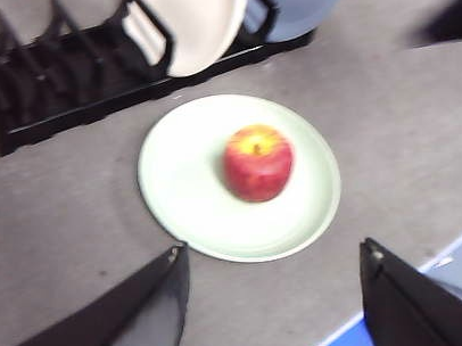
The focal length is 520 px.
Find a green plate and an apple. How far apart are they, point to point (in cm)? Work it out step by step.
Green plate: at (188, 197), depth ≈ 51.0 cm
Apple: at (258, 155), depth ≈ 49.4 cm
Difference across the image ≈ 8.2 cm
Depth difference = 51.0 − 49.4 = 1.6 cm
Total distance = √(difference across the image² + depth difference²) = √(8.2² + 1.6²) = 8.4 cm
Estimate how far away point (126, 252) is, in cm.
46.8
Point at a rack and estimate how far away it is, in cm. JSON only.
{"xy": [89, 81], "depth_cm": 54.6}
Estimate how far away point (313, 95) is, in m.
0.63
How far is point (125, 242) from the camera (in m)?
0.47
